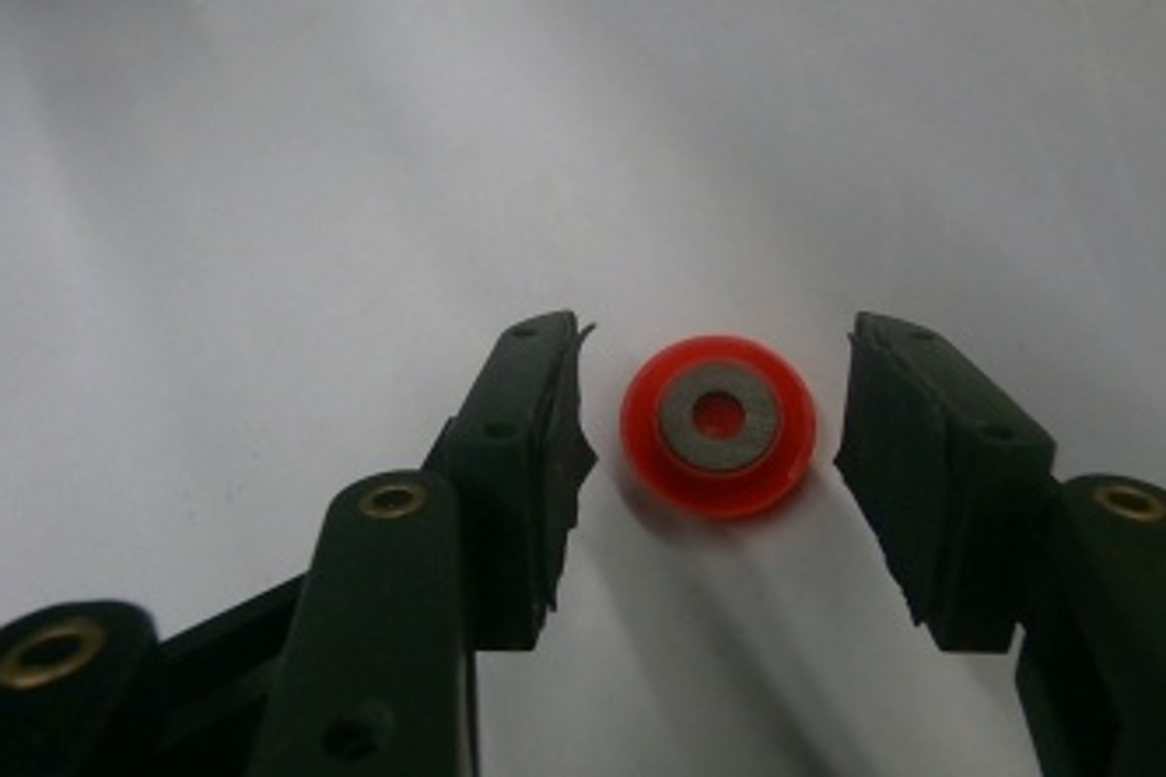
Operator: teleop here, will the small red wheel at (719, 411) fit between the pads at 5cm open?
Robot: yes
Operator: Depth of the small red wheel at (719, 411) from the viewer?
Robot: 11.7cm
